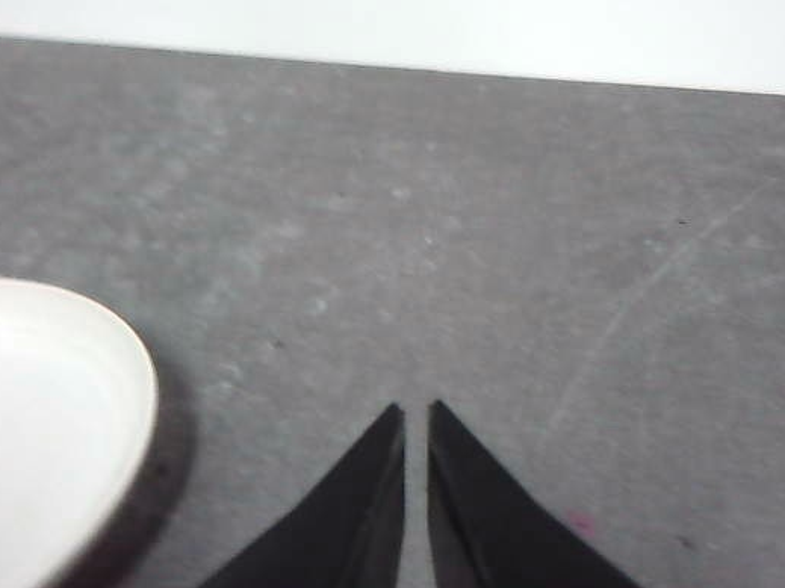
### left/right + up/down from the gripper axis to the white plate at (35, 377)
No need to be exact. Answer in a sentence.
Aligning the claw with the white plate at (35, 377) in gripper coordinates takes 16 cm left and 8 cm down.

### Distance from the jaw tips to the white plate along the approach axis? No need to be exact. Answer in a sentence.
Depth-wise, along the approach, the white plate lies in front of the fingers by 16 cm.

